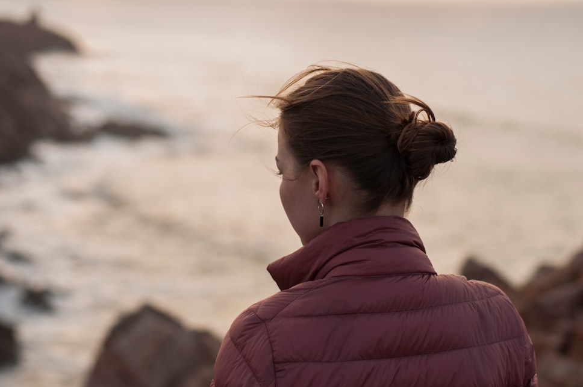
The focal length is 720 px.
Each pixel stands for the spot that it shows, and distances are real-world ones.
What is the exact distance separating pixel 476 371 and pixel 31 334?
1320cm

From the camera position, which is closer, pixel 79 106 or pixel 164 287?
pixel 164 287

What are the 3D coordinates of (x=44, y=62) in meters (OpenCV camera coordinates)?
(-19.17, -10.20, 56.03)

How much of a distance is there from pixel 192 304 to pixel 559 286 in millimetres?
8638

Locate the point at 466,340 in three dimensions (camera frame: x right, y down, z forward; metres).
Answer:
(0.42, 0.36, 1.74)

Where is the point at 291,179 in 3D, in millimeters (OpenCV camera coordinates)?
(1, -36, 1888)

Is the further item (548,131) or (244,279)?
(548,131)

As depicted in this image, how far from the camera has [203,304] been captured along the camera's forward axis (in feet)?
55.5

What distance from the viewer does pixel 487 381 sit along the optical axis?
1.75m

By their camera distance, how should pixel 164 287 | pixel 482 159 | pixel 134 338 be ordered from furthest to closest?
pixel 482 159 → pixel 164 287 → pixel 134 338

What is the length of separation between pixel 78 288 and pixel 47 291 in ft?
3.26

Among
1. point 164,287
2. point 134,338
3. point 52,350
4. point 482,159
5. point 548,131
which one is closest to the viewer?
point 134,338

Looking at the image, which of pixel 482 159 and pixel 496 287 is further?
pixel 482 159

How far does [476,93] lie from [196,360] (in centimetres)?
5529

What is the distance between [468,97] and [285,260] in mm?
57860

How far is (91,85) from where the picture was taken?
4766 centimetres

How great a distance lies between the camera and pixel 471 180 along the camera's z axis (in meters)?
33.5

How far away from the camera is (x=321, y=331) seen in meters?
1.64

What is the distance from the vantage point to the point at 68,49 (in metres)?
63.3

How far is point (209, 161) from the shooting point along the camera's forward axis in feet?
106

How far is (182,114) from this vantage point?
4301 centimetres

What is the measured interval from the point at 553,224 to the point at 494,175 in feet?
22.8

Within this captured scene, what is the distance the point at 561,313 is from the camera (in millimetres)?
10102
